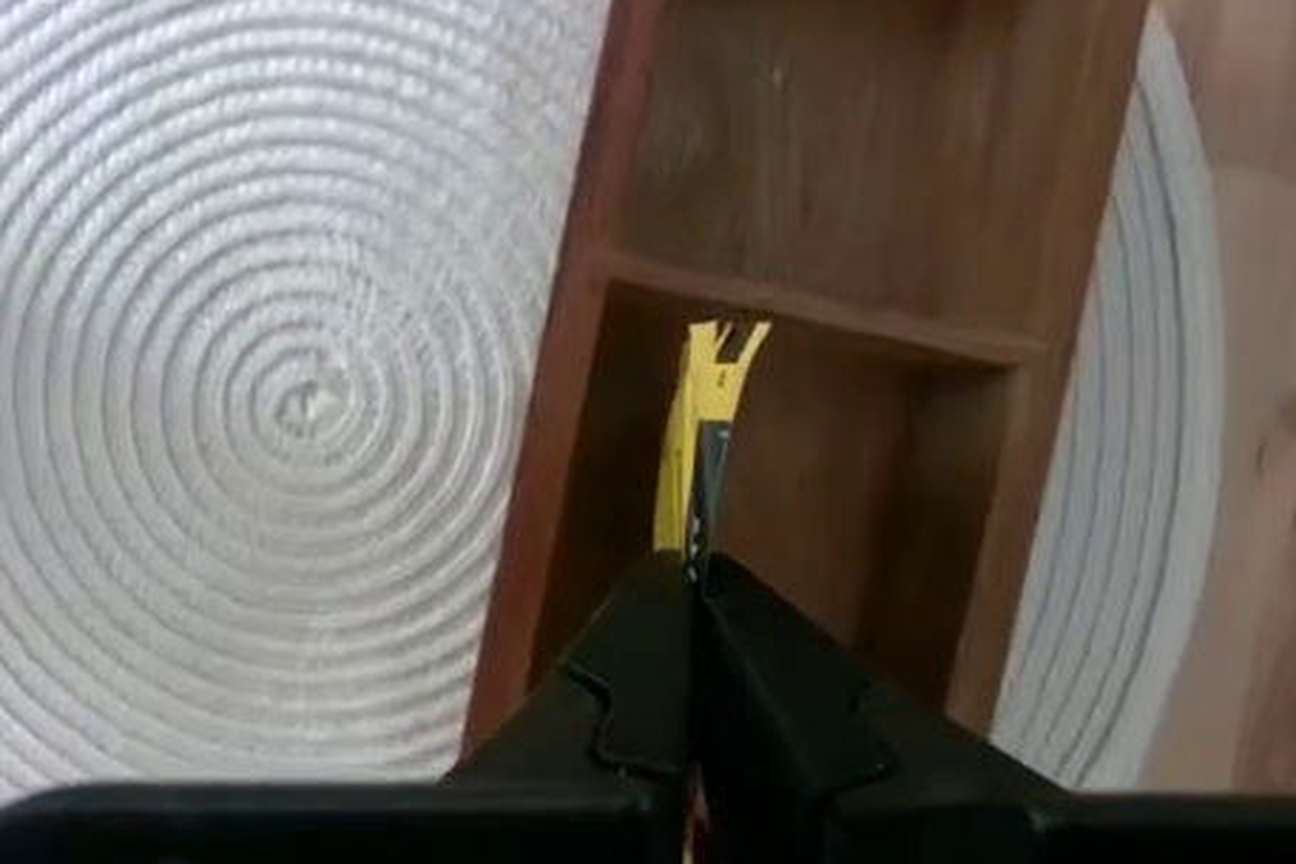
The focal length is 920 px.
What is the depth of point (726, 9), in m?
0.17
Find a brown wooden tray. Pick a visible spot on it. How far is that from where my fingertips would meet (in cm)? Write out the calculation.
Where the fingertips would meet: pixel (706, 604), depth ≈ 11.0 cm
Brown wooden tray: pixel (851, 140), depth ≈ 17.0 cm
Ahead = object depth − fingertip depth = 17.0 − 11.0 = 6.0 cm
Right of the fingertips ≈ 3.3 cm
Down from the fingertips ≈ -7.5 cm
Distance = √(ahead² + right² + down²) = √(6.0² + 3.3² + (-7.5)²) = 10.2 cm
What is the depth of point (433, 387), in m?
0.18
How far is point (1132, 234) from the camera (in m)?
0.19
